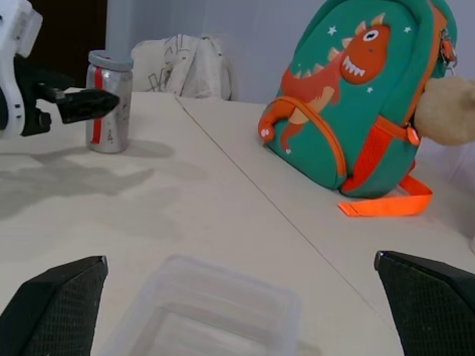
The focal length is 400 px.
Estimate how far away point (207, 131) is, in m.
0.642
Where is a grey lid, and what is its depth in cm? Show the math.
Pixel: (99, 57)
Opposite edges: (90, 55), (132, 67)
Apparent size = sqrt((132 - 90)^2 + (67 - 55)^2) = 44 px
True size: about 4.8 cm
Depth = focal length * true size / apparent size = 400 * 4.8 / 44 = 43.6 cm
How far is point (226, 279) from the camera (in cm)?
32.6
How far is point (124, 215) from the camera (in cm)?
39.8
